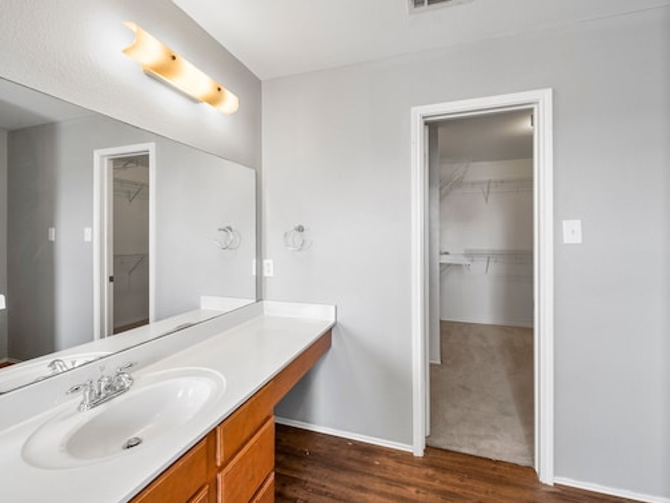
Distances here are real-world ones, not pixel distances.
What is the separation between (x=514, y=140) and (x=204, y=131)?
336 cm

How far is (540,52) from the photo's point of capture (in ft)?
5.47

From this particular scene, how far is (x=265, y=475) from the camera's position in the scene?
4.26 ft

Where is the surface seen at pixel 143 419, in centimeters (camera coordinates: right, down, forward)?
(-69, 60, 118)

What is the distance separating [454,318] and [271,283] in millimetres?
3489

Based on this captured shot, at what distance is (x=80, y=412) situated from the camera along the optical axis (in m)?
1.03

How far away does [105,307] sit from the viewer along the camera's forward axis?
4.20 ft

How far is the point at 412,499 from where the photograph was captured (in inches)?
64.6

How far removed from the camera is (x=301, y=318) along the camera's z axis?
2148 mm

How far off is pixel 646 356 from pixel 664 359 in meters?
0.07

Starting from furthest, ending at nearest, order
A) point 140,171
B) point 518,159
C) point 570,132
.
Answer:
point 518,159 > point 570,132 > point 140,171

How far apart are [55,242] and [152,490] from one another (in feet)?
2.84

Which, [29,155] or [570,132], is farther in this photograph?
[570,132]

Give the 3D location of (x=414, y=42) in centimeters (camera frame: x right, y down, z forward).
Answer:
(45, -118, 176)

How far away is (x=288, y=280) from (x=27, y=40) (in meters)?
1.61

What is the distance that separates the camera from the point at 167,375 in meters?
1.29

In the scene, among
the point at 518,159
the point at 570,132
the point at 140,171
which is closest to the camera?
the point at 140,171

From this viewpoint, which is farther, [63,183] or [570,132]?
[570,132]

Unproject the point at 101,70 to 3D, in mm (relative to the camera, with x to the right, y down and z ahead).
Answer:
(-869, -680, 1175)

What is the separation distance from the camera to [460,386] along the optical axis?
112 inches

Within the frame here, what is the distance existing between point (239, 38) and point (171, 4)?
36 cm

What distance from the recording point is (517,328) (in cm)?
438
